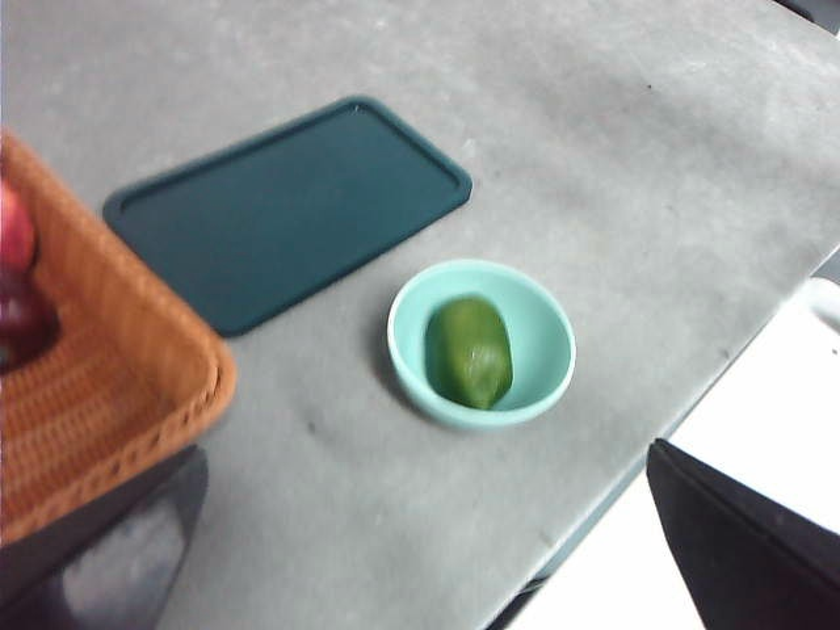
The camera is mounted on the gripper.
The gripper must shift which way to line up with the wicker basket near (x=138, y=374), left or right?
left
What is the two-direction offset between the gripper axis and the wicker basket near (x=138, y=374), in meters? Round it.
left: 0.18 m, then down: 0.09 m
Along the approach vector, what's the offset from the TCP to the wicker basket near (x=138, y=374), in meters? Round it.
0.23 m
